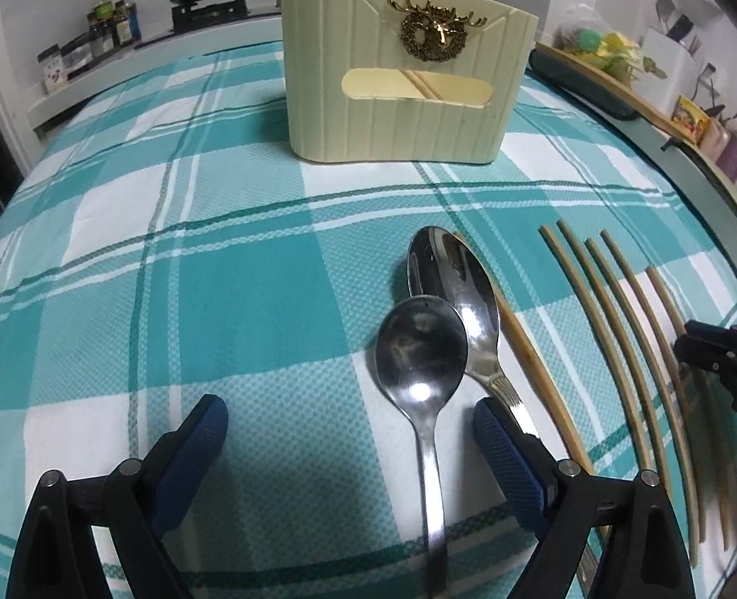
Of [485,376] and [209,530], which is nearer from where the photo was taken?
[209,530]

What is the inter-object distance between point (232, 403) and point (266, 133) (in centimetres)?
20.4

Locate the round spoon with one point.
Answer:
(422, 355)

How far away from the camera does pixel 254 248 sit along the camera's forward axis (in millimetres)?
151

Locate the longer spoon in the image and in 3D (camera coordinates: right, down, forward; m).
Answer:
(449, 278), at (0.031, -0.008, 0.122)

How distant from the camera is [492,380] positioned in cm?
12.0

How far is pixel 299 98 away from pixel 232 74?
0.885ft

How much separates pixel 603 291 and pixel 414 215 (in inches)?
4.78

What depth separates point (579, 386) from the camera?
123mm

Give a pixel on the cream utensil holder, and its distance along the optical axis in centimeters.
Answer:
[398, 89], 16.3 centimeters

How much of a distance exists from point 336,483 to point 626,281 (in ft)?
0.694

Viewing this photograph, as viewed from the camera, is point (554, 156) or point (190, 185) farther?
point (554, 156)

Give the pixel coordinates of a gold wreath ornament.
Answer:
[432, 29]

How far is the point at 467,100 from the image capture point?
17.2 centimetres

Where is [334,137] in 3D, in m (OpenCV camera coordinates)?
(-0.019, -0.100, 0.181)

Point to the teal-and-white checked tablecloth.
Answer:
(142, 289)

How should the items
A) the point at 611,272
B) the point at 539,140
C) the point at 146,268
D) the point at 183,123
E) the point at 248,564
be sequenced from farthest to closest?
the point at 539,140 → the point at 183,123 → the point at 611,272 → the point at 146,268 → the point at 248,564

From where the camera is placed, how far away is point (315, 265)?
5.82 inches

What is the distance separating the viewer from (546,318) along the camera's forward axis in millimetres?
142

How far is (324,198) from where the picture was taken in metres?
0.175

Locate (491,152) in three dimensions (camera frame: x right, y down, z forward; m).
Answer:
(0.091, -0.107, 0.208)

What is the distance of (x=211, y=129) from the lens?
0.224 metres
